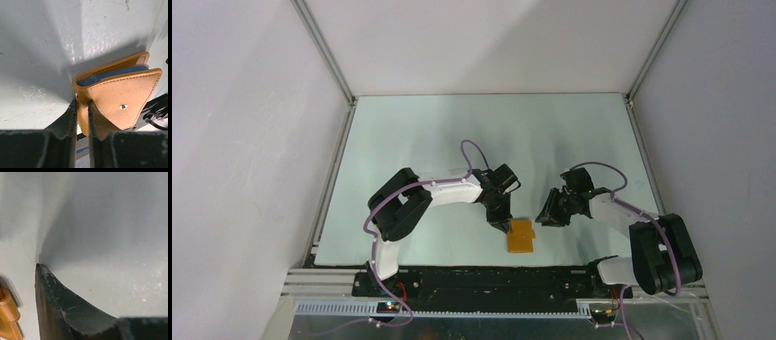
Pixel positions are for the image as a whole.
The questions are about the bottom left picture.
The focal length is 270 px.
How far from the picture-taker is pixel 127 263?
0.407ft

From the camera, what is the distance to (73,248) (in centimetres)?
12.9

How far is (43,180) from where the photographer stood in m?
0.109

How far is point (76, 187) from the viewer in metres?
0.106

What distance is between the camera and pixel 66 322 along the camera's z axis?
7.3cm

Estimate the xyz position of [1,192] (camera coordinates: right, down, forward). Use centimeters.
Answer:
(-3.9, -3.0, 12.2)

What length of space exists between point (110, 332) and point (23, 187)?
3.51 inches

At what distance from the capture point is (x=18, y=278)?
0.163 m

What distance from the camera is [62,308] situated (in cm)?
8.7

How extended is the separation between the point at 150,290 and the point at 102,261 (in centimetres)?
2.4

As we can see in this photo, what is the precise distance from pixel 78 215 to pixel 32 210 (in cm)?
2.3

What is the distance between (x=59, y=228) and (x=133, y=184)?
0.040 metres

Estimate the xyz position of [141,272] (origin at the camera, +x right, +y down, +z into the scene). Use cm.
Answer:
(2.4, 0.7, 12.5)

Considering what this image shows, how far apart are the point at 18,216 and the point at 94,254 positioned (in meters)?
0.041

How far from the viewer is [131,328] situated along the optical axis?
1.46 inches

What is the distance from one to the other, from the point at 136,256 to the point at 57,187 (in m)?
0.044

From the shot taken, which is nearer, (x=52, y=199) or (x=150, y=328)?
(x=150, y=328)

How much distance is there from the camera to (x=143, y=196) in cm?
10.0

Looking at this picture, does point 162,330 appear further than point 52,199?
No

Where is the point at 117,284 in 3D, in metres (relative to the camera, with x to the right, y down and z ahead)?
(0.015, 0.013, 0.135)

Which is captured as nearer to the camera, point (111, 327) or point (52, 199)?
point (111, 327)
